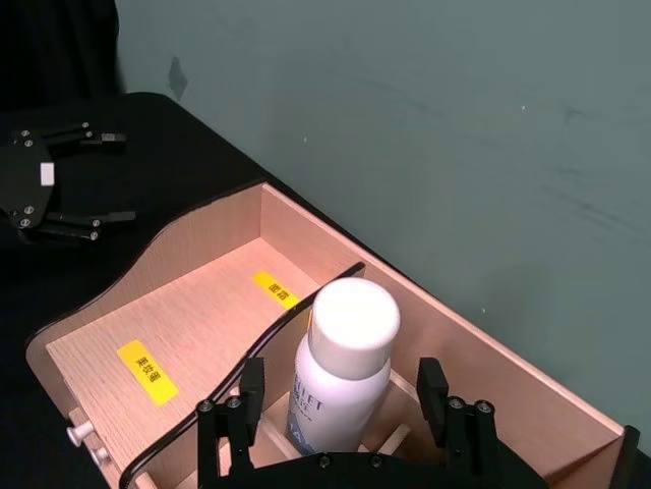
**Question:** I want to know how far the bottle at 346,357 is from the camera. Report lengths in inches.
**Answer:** 6.0 inches

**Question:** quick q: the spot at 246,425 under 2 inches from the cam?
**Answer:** no

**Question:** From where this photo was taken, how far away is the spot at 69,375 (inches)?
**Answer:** 9.2 inches

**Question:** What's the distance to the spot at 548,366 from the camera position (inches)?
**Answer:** 15.1 inches

